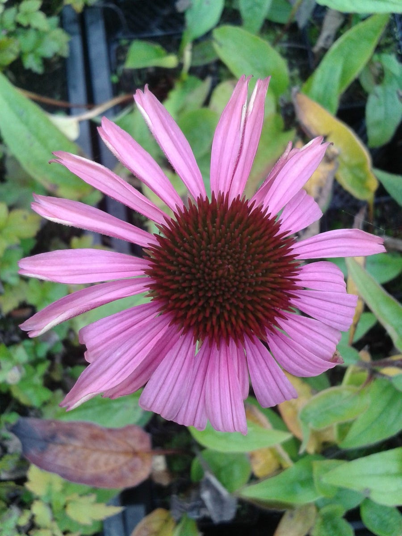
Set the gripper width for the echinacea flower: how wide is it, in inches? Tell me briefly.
Just about 3.3 in.
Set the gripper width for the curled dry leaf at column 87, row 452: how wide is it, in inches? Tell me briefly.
Just about 0.7 in.
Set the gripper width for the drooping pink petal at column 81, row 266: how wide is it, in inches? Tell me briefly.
Just about 0.3 in.
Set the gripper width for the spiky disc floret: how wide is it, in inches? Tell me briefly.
Just about 1.4 in.
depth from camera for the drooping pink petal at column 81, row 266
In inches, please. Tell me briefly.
Roughly 5.8 in from the viewpoint.
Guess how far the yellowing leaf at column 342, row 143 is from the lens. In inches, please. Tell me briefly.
8.0 in.
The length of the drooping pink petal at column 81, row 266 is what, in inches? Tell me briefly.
Maybe 1.2 in.
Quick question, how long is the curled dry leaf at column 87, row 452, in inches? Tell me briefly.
I'd guess 1.6 in.
